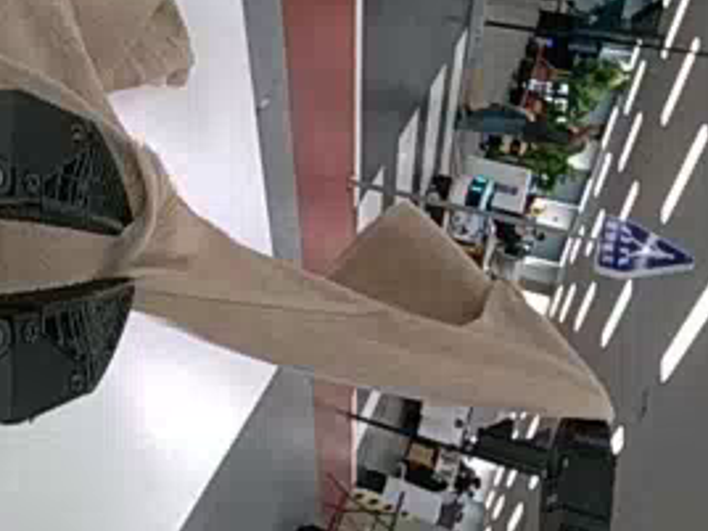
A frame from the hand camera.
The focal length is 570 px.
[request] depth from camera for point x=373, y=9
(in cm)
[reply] 334.1
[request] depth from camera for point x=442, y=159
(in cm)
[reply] 703.2
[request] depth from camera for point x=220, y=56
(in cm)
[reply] 55.8
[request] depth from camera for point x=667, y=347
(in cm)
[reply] 569.4
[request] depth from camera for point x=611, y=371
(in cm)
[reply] 763.3
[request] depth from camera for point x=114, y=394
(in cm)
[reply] 57.6
